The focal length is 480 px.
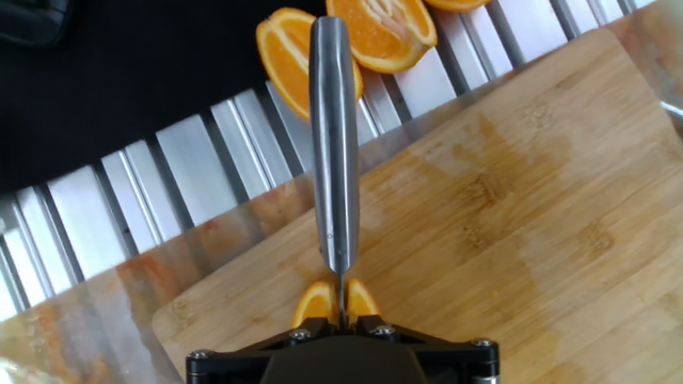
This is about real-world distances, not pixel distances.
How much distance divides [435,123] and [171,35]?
18.3cm

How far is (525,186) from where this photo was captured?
296 millimetres

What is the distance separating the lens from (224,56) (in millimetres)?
318

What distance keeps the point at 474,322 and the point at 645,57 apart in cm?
20.4

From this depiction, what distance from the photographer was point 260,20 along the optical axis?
1.040ft

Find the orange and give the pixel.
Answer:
(333, 304)

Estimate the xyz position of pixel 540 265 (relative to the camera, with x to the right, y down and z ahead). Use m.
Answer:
(0.118, 0.040, 0.294)

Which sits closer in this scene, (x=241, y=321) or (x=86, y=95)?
(x=241, y=321)

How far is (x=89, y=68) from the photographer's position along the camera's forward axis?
319 millimetres

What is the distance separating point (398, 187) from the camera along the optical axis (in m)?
0.298

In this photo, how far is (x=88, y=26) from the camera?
319 mm

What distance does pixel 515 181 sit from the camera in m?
0.296

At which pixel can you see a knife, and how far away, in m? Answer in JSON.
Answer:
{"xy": [332, 149], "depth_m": 0.157}

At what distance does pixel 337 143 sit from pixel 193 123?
7.63 inches

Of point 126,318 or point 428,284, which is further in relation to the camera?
point 126,318

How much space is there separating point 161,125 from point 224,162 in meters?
0.048

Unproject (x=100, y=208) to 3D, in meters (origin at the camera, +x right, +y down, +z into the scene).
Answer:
(-0.162, 0.006, 0.320)

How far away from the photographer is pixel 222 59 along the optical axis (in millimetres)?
318
